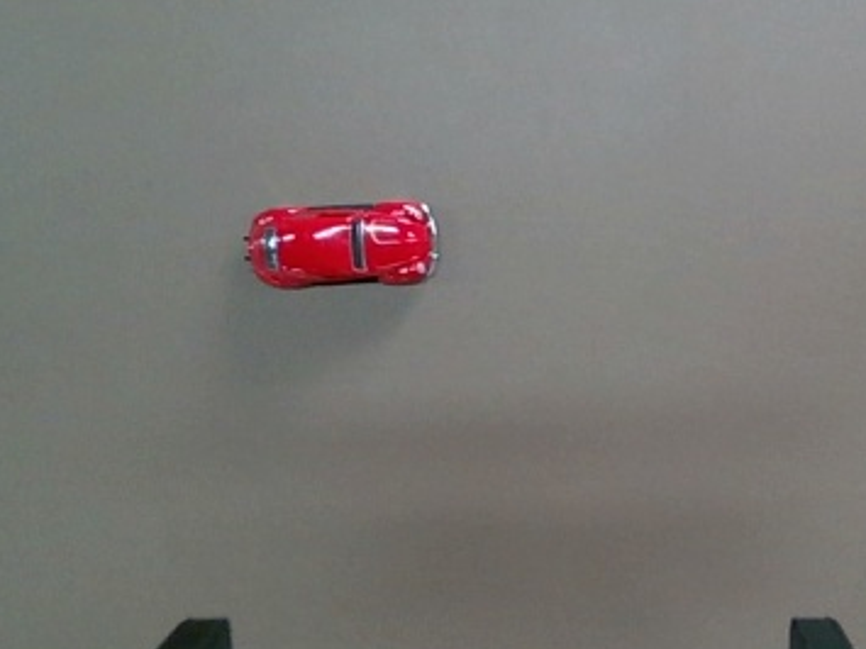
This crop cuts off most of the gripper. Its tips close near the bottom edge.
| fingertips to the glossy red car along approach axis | 37.4cm |
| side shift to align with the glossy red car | Left: 14.3cm |
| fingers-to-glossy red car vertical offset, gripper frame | Up: 4.9cm |
